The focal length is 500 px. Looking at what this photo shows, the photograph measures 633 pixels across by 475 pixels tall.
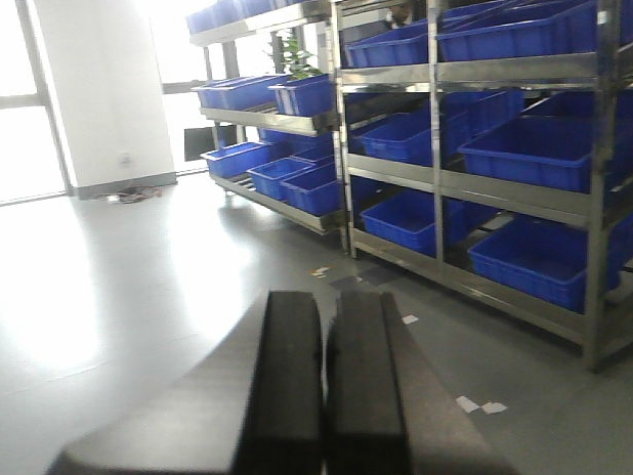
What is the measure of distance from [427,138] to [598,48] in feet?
2.80

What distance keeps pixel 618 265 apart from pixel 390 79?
1.11 meters

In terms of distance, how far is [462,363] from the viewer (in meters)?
1.76

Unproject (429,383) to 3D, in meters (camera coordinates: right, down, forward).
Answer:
(0.019, 0.024, 0.085)

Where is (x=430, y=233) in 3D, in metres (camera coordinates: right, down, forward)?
(0.493, -0.016, 2.192)

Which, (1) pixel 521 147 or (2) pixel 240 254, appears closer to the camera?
(1) pixel 521 147

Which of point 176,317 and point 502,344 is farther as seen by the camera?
point 176,317

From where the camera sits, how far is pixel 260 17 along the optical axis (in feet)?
8.33

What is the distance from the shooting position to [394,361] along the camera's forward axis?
0.09 metres

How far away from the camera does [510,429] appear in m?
1.45

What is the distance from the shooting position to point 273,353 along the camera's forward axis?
0.09m

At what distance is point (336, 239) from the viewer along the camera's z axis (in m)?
3.04

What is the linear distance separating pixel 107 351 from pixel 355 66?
1627mm

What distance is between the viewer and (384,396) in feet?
0.26

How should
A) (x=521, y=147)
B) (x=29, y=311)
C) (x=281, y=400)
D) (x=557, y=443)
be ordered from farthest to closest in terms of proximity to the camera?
(x=29, y=311) → (x=521, y=147) → (x=557, y=443) → (x=281, y=400)

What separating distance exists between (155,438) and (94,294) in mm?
2751

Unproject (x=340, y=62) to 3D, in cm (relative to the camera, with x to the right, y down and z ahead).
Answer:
(11.6, -83.5, 238.2)

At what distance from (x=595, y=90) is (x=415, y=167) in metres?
0.80

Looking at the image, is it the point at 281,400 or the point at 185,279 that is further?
the point at 185,279

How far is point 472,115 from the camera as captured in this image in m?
2.31

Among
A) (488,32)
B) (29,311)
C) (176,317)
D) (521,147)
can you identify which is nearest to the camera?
(488,32)

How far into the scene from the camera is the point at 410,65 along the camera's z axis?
2.01 meters

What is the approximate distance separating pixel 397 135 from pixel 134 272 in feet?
5.28
